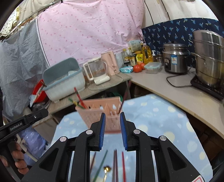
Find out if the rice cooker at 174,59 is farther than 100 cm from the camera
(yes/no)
no
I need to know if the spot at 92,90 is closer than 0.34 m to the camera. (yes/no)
no
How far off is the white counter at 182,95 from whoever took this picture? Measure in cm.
37 cm
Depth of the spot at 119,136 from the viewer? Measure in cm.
34 cm
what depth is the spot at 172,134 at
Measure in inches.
10 in
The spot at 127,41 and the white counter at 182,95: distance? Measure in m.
1.00 m
